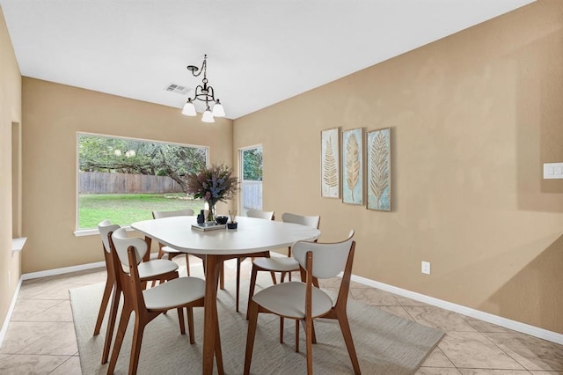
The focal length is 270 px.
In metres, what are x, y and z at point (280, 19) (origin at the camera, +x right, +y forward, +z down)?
(-0.01, 2.24, -1.40)

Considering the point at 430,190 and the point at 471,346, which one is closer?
the point at 471,346

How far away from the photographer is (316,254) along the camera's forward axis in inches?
54.8

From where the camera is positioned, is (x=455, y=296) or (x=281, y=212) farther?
(x=281, y=212)

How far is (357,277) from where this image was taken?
10.5ft

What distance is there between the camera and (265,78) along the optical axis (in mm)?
3420

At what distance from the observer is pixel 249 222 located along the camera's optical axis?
2.50 m

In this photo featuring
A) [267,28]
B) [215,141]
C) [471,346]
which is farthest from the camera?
[215,141]

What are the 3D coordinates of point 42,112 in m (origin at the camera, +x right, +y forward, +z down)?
(-3.01, 3.38, -0.95)

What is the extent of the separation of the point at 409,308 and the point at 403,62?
245cm

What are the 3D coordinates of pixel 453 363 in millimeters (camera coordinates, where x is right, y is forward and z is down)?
(1122, 1753, 1145)

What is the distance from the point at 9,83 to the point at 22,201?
1515 mm

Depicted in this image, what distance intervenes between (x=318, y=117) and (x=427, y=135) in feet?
4.93

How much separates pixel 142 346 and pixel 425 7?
3.32 m

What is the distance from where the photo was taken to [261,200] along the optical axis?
189 inches

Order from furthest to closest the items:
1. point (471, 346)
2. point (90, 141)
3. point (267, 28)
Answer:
point (90, 141) > point (267, 28) > point (471, 346)

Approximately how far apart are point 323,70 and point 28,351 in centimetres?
365

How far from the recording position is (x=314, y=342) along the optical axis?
6.33 ft

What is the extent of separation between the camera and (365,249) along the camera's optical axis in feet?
10.3

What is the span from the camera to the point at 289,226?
7.32 feet

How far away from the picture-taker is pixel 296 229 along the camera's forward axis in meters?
2.09

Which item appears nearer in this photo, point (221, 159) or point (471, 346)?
point (471, 346)

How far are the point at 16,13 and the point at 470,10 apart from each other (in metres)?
3.64
